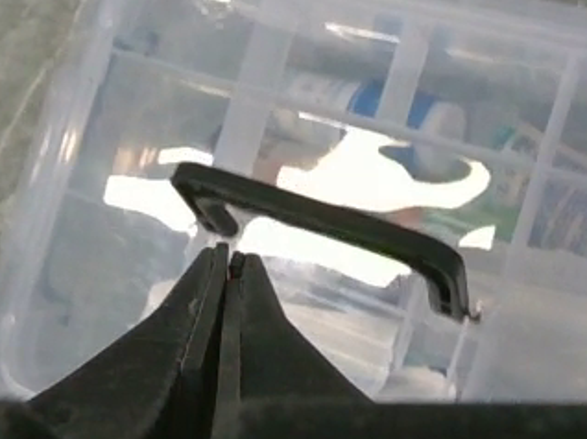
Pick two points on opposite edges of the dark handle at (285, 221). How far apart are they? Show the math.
Physical span ≈ 7.6 cm
Edges: (171, 181), (465, 285)
Span in the image = √((465 - 171)² + (285 - 181)²) = 312 px
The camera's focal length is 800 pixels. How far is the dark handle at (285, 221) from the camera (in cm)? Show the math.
Distance from the camera = focal length × physical span / span in the image = 800 × 7.6 / 312 = 19.5 cm
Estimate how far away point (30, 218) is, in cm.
26.8
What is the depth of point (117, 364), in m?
0.090
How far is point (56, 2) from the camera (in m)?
0.437
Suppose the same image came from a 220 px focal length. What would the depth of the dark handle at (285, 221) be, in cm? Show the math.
Distance from the camera = focal length × physical span / span in the image = 220 × 7.6 / 312 = 5.4 cm
